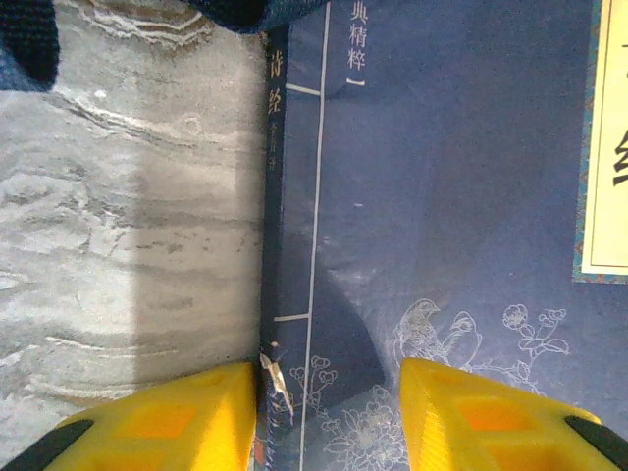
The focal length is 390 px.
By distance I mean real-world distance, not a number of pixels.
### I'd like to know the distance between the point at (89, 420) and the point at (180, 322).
My estimate is 2.4 cm.

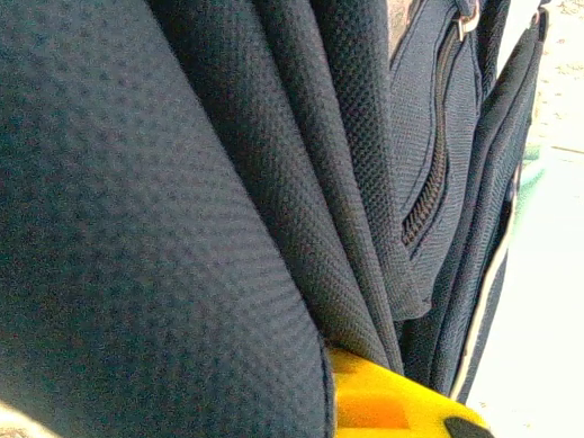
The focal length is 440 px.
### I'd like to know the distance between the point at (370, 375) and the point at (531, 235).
My estimate is 75.5 cm.

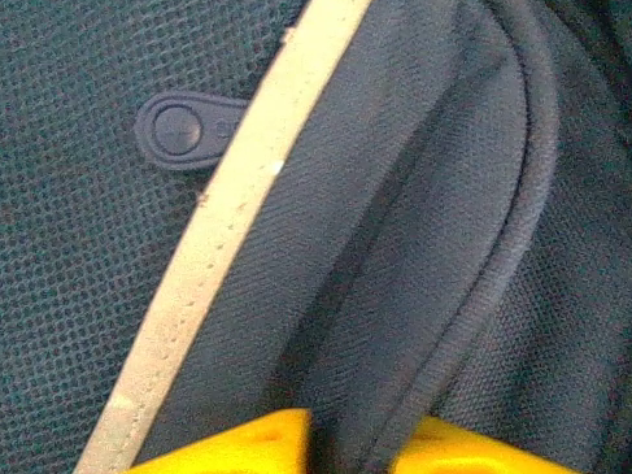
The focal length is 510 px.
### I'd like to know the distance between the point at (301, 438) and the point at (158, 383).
My estimate is 3.1 cm.

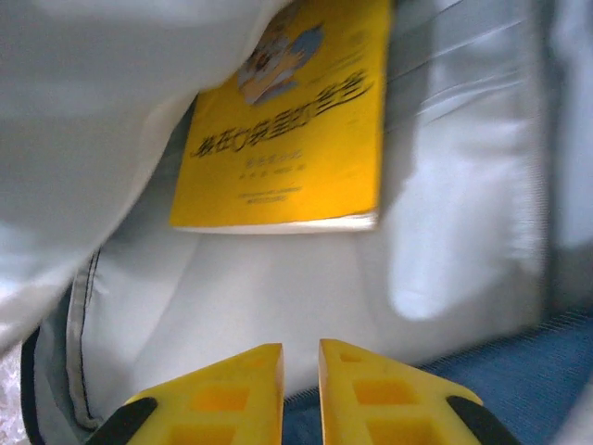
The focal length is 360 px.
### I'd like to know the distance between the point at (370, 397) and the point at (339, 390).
My estimate is 0.9 cm.

